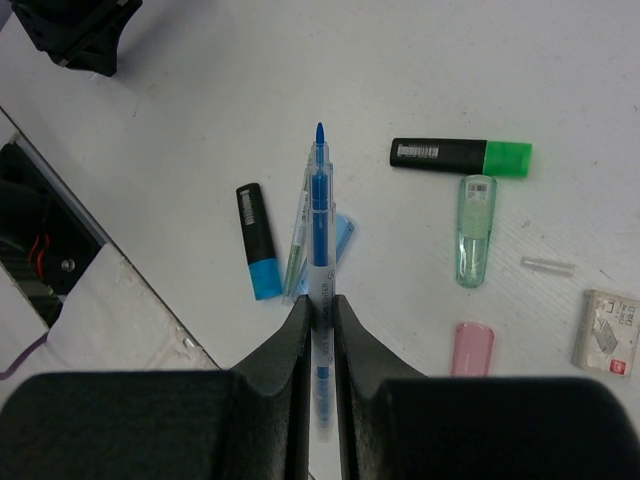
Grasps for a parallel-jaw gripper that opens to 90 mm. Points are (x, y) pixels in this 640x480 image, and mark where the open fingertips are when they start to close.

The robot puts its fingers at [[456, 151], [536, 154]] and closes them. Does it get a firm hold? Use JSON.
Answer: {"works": false, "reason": "finger_hits_object"}

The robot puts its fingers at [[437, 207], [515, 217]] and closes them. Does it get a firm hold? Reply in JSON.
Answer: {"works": true}

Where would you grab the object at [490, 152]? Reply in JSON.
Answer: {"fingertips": [[444, 212], [509, 208]]}

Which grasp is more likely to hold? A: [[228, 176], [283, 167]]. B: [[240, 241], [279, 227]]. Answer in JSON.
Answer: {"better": "B", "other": "misses"}

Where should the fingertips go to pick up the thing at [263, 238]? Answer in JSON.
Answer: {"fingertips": [[238, 247], [283, 233]]}

